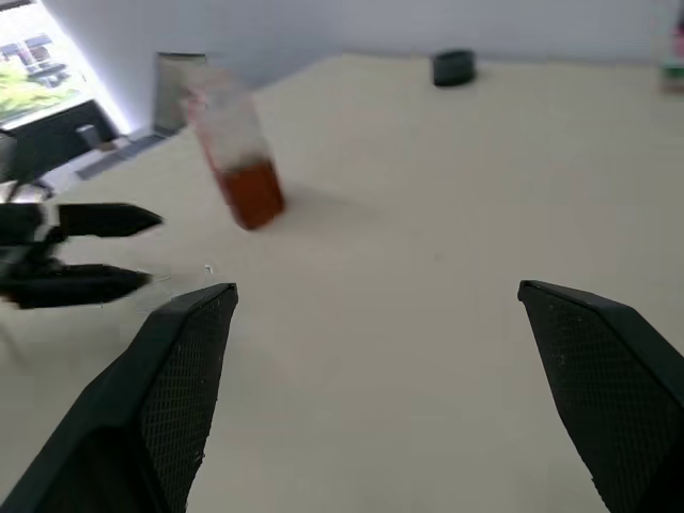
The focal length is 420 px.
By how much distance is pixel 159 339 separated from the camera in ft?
0.224

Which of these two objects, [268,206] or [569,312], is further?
[268,206]

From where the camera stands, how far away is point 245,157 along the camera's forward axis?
0.399 m

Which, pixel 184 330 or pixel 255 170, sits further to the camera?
pixel 255 170

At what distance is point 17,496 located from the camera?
0.167 ft

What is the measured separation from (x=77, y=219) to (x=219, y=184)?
0.432 ft

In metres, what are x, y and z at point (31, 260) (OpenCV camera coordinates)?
(-0.229, 0.002, 0.309)

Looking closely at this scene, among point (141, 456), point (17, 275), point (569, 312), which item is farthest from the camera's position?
point (17, 275)

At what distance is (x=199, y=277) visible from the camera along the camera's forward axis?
40.7 centimetres

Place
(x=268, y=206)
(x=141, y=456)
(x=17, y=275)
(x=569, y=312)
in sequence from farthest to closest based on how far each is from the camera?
1. (x=268, y=206)
2. (x=17, y=275)
3. (x=569, y=312)
4. (x=141, y=456)

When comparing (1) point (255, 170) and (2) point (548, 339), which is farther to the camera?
(1) point (255, 170)

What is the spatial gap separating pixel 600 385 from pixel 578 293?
0.021m

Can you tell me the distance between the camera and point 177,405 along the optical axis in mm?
67

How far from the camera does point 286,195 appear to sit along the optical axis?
495mm

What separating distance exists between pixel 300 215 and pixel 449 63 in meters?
0.361

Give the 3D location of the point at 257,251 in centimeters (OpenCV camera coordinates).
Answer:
(-8.1, -0.6, 42.2)

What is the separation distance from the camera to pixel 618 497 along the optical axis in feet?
0.219

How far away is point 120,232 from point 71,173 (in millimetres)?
726

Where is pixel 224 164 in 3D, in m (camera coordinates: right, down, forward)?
(-0.108, -0.089, 0.398)

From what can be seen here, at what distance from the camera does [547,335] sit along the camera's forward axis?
91mm

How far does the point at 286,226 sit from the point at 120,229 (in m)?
0.160

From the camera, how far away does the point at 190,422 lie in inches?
2.83
